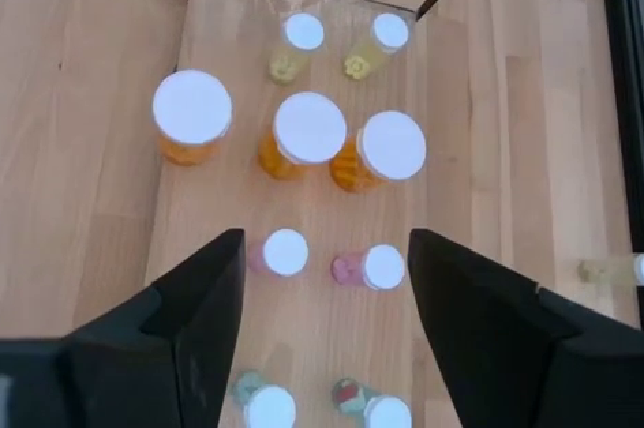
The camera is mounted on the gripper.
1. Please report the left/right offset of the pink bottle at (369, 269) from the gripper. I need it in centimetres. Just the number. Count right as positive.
4.3
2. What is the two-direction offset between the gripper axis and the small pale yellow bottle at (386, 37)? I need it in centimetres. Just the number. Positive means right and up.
(6.4, 4.2)
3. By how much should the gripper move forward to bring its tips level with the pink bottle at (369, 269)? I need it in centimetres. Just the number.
13.4
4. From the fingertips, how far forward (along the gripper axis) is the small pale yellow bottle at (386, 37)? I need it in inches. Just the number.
8.9
